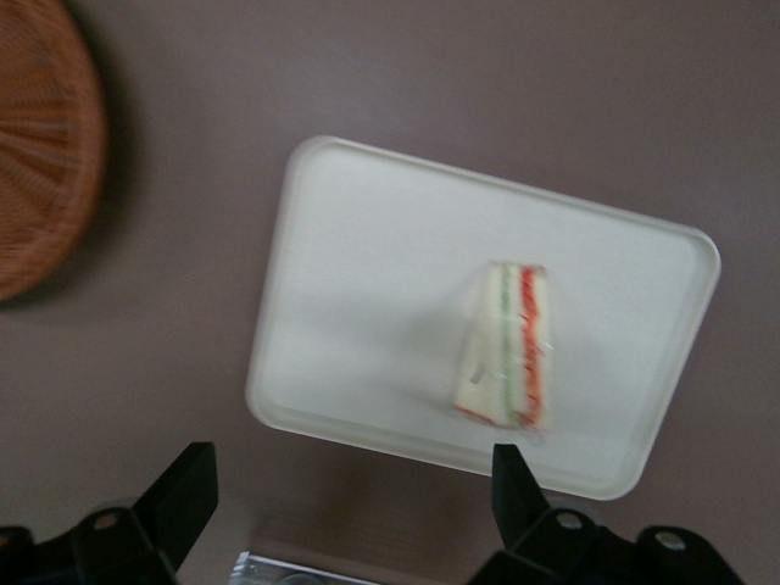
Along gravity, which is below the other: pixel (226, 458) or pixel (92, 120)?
It's pixel (226, 458).
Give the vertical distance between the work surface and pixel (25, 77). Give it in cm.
Its height is 1.5cm.
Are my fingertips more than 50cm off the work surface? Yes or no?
no
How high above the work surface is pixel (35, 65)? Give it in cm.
Its height is 1.6cm.
